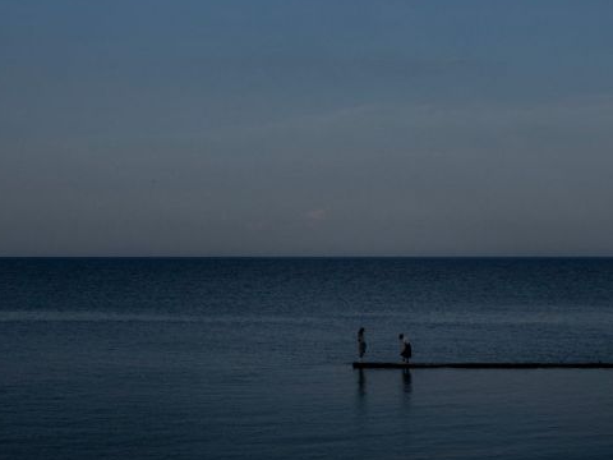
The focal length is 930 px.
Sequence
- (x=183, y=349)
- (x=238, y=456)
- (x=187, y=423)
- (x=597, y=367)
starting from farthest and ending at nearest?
(x=183, y=349)
(x=597, y=367)
(x=187, y=423)
(x=238, y=456)

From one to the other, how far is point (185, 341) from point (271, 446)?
120 ft

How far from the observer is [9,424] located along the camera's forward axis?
34531 millimetres

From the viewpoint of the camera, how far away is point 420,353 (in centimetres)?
6252

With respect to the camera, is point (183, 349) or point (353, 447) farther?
point (183, 349)

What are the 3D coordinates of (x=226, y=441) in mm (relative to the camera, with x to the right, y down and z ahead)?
(-2714, 7194, 31871)

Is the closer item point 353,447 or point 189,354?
point 353,447

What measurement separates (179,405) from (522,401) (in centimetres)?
1451

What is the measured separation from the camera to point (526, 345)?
218 ft

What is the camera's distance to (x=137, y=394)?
4205cm

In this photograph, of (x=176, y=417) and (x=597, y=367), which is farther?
(x=597, y=367)

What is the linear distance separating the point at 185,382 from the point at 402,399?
11443mm

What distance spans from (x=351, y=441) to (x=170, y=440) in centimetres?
624

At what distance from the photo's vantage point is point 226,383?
45410 millimetres

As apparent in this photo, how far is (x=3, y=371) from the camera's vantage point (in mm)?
49075

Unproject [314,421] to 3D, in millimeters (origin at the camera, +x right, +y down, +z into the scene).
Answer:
(317, 7246, 35472)

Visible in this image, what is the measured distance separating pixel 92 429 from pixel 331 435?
8.62 metres

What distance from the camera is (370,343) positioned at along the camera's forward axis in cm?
7078

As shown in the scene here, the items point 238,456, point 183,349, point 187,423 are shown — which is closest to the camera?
point 238,456

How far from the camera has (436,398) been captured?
40807mm

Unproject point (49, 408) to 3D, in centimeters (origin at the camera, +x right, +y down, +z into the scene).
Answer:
(-1040, 720, 3793)

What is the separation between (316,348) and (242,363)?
10.9m

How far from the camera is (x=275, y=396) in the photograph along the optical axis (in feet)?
135
